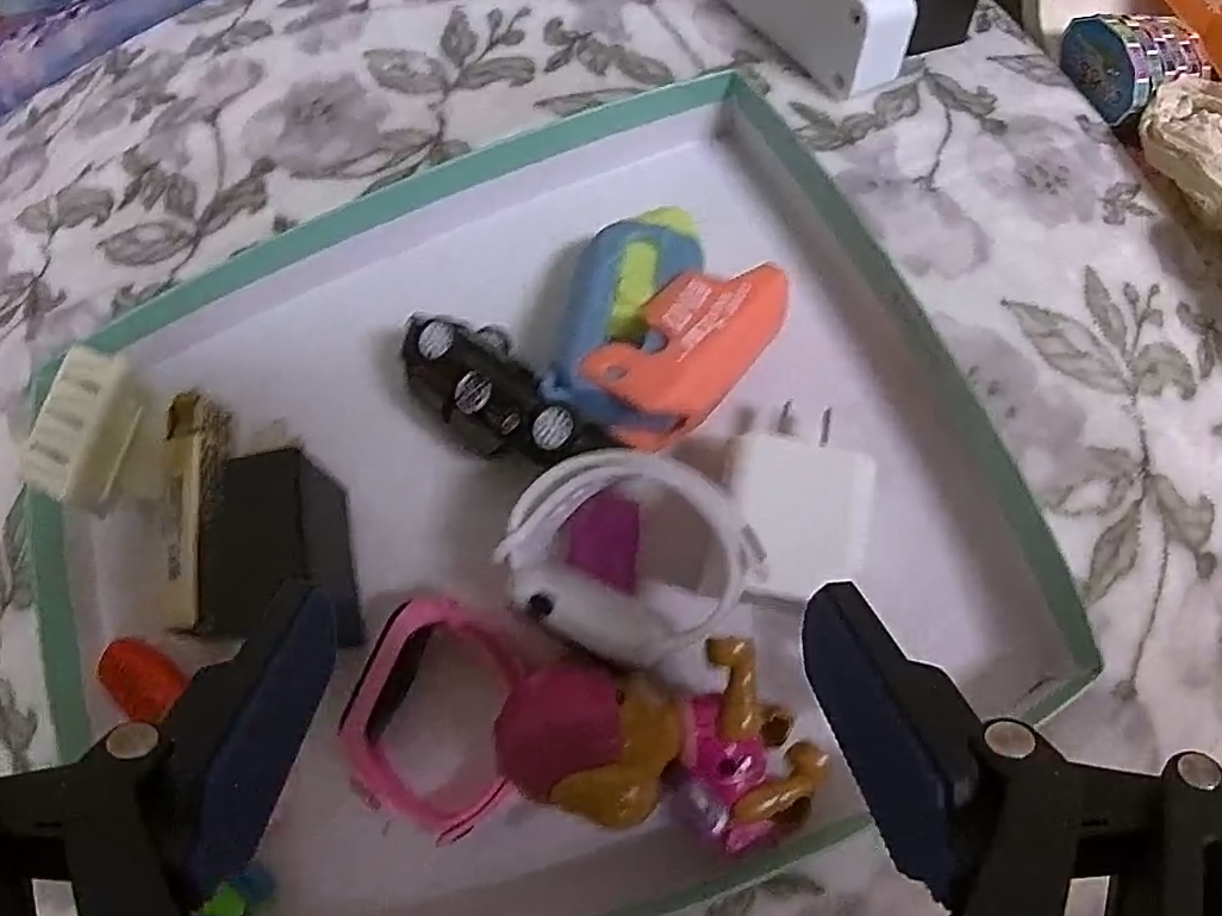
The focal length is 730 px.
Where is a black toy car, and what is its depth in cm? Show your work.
Pixel: (490, 392)
Endpoints: (458, 442), (529, 367)
Size in pixels = √((529 − 458)² + (442 − 367)²) = 103 px
Physical size ≈ 3.0 cm
Distance = focal length × physical size ÷ size in pixels = 730 × 3.0 ÷ 103 = 21.3 cm
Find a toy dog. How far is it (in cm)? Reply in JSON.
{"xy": [664, 753], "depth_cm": 14.7}
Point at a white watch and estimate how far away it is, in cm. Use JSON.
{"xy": [585, 616], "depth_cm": 15.5}
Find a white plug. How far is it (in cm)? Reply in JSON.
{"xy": [798, 492], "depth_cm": 17.6}
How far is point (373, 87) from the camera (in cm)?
30.2
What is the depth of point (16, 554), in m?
0.233
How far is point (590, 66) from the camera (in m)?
0.289
